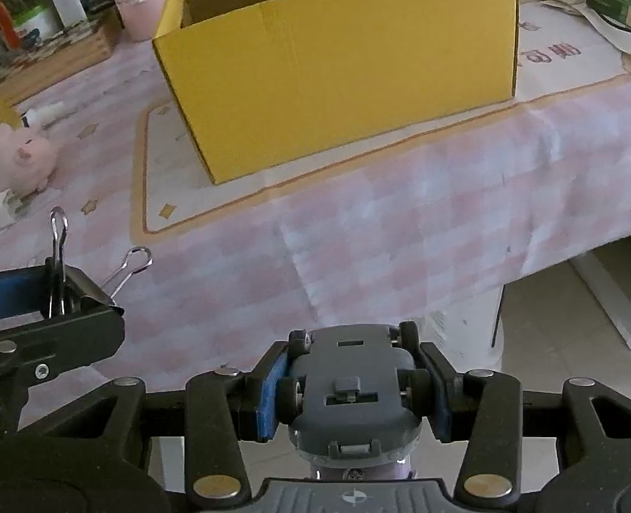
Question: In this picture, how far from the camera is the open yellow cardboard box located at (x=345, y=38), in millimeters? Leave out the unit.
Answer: 258

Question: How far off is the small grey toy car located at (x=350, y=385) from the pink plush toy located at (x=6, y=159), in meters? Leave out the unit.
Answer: 0.390

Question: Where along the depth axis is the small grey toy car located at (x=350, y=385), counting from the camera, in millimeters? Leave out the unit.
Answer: 115

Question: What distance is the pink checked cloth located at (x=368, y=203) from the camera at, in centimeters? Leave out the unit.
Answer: 29.5

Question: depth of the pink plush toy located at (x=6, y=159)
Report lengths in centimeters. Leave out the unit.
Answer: 34.6

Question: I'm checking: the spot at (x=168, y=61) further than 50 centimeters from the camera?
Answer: No.

